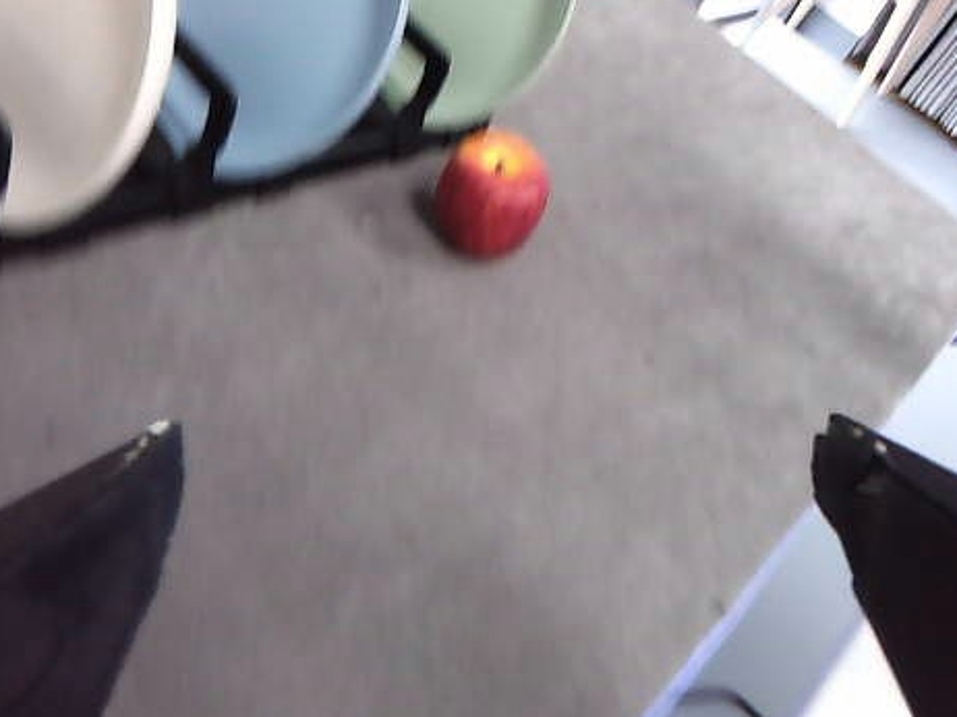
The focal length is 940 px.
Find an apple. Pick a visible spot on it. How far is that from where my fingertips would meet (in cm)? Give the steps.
Where the fingertips would meet: pixel (503, 450), depth ≈ 13.3 cm
Apple: pixel (491, 195), depth ≈ 56.4 cm
Forward = object depth - fingertip depth = 56.4 - 13.3 = 43.1 cm
Right of the fingertips ≈ -0.7 cm
Down from the fingertips ≈ -6.6 cm
Distance = sqrt(forward^2 + right^2 + down^2) = sqrt(43.1^2 + (-0.7)^2 + (-6.6)^2) = 43.6 cm
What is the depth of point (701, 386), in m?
0.608
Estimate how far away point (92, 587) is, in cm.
10.6
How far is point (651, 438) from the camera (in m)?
0.556
